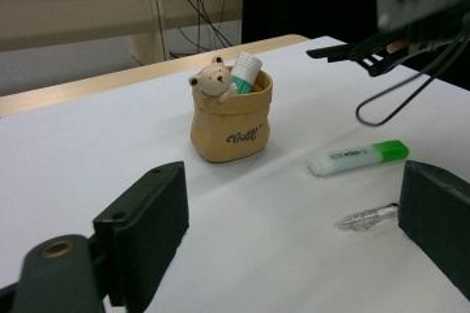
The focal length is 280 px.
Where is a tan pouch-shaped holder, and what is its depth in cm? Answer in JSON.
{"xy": [231, 123], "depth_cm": 26.5}
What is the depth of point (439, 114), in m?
0.420
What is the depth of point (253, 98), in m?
0.261
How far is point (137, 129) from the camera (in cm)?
32.7
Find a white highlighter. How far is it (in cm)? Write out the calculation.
Position in the image: (357, 157)
Endpoints: (356, 147), (360, 168)
Size in pixels = sqrt((360 - 356)**2 + (168 - 147)**2) = 21 px
Real size ~ 2.3 cm
Depth = focal length * real size / size in pixels = 280 * 2.3 / 21 = 30.7 cm
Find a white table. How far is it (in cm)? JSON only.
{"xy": [85, 162], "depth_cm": 27.9}
